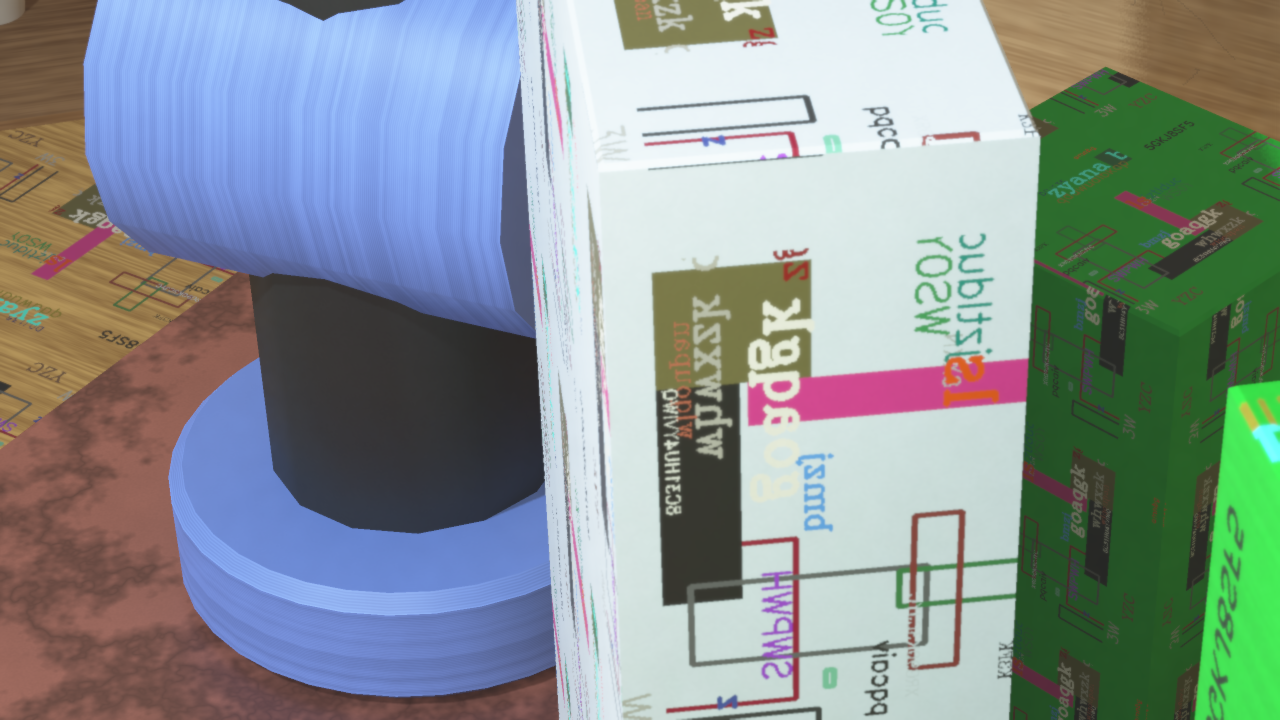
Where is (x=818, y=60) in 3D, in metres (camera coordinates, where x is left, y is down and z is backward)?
(-0.025, -0.042, -0.424)

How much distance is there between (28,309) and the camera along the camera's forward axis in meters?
2.16

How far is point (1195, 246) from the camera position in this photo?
57.7cm

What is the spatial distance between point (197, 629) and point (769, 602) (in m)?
0.38

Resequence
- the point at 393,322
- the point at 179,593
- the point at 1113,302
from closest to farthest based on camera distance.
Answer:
the point at 1113,302 → the point at 393,322 → the point at 179,593

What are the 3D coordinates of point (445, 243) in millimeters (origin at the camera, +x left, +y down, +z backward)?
(45, -27, -698)

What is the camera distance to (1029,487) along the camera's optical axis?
0.60m

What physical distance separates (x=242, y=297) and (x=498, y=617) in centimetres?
20.9

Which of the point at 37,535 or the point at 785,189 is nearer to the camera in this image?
the point at 785,189

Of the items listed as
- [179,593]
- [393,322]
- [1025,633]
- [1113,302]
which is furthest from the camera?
[179,593]

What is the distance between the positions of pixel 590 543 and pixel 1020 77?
567 millimetres

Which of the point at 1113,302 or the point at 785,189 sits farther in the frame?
the point at 1113,302

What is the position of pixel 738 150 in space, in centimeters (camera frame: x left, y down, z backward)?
(-1.3, -2.8, -40.4)

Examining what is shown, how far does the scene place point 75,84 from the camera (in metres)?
2.40

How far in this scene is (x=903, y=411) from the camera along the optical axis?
43.1cm

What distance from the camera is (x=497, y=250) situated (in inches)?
27.25

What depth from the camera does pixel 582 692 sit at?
0.59 m

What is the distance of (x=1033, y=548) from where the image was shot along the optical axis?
24.03 inches

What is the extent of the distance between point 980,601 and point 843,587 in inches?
0.84

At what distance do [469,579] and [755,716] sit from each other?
12.03 inches

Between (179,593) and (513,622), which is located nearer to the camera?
(513,622)

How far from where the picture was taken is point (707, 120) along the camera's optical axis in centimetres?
41.1
